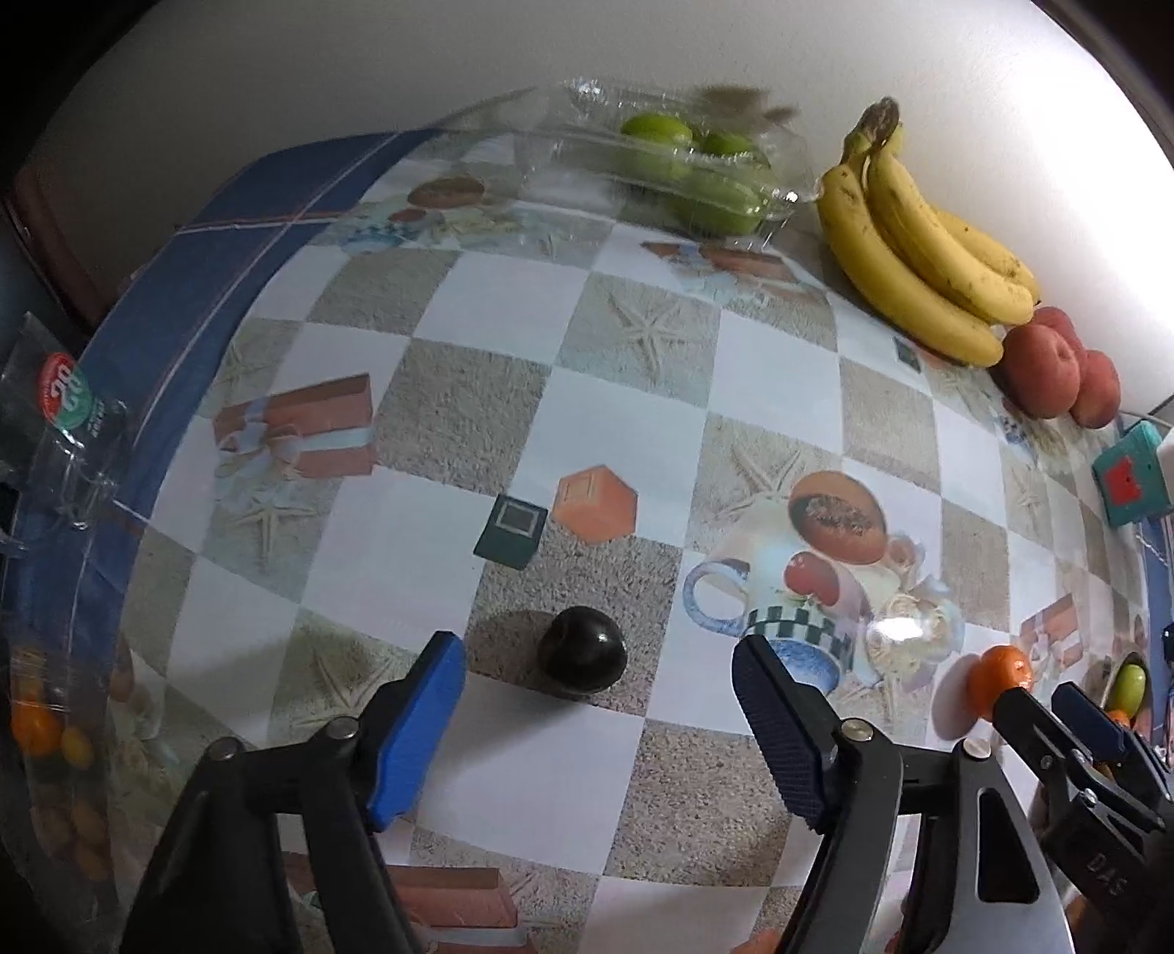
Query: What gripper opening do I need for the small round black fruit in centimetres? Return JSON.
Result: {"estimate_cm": 2.7}
